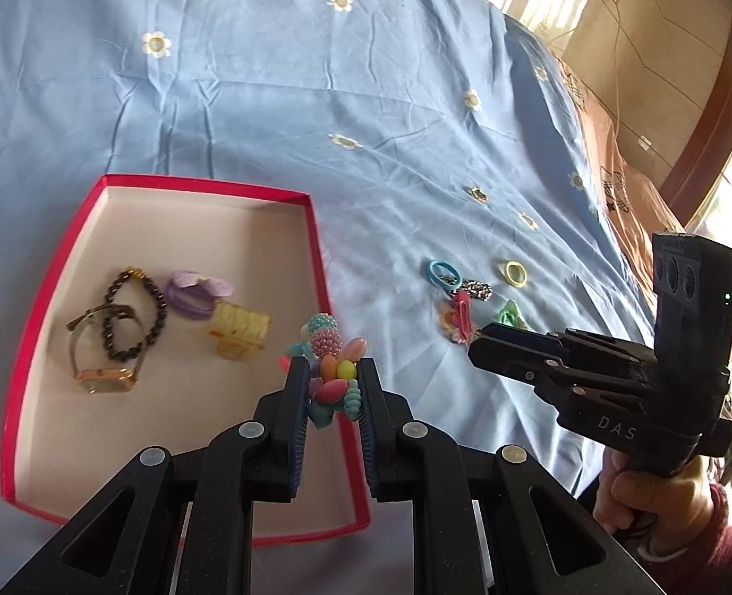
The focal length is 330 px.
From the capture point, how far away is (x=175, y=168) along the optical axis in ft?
1.03

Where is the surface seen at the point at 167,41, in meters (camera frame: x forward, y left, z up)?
(0.289, 0.267, 0.361)

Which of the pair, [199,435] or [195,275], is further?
[195,275]

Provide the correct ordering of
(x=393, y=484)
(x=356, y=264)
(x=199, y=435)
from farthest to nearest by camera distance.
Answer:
(x=356, y=264)
(x=199, y=435)
(x=393, y=484)

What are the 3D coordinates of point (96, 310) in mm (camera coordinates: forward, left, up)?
(164, 178, -11)

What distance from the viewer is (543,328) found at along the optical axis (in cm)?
34.2

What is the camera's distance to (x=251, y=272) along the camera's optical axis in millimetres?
255

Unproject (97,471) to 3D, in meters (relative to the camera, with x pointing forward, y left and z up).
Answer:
(0.120, 0.149, -0.103)

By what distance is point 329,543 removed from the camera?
150mm

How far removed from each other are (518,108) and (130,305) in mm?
844

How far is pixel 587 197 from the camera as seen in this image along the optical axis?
61.7 centimetres

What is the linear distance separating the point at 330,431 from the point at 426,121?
54.0 centimetres

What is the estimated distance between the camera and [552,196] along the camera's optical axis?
64.1cm

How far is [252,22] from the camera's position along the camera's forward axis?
350mm

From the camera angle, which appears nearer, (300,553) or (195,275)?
(300,553)

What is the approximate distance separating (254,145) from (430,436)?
0.39m

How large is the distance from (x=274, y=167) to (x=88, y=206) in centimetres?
20.7

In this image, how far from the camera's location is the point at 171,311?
8.09 inches

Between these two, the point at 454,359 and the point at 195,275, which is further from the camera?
the point at 454,359

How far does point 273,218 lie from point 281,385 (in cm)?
16.7

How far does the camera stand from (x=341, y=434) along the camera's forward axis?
0.624ft

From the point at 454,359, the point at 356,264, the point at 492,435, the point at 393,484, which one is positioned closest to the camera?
the point at 393,484

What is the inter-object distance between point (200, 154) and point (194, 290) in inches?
8.34
